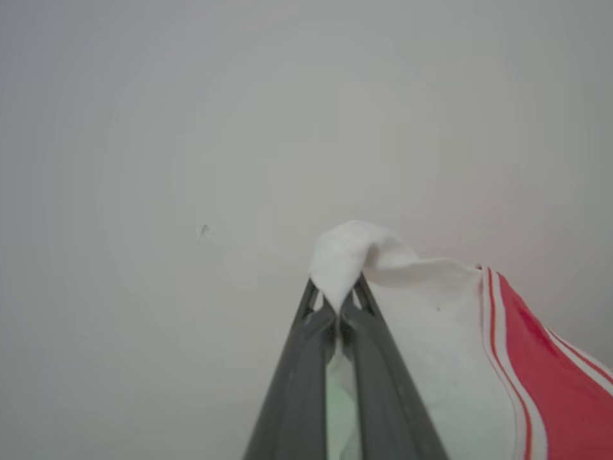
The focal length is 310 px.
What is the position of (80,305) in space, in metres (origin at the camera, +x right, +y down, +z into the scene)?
(-0.217, 0.073, 0.323)

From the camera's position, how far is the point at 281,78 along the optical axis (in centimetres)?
30.1

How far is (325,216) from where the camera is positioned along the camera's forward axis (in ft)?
1.024

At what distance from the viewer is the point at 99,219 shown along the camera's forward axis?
0.309 meters

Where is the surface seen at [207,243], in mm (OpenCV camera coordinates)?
(-95, 12, 316)

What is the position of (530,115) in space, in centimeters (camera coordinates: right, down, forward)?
(22.9, -11.8, 29.7)

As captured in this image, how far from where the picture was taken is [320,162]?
1.012ft

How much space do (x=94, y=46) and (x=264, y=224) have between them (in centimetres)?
21.9

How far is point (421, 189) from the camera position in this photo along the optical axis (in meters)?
0.313

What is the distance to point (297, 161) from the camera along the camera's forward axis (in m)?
0.309

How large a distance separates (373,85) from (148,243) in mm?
263

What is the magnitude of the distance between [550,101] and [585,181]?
0.093 meters

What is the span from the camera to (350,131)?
30.4 cm

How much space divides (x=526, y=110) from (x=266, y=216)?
11.21 inches

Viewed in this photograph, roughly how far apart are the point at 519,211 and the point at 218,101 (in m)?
0.328

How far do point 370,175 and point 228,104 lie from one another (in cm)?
15.1

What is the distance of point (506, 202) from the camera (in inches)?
12.49

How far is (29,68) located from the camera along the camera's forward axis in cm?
29.0
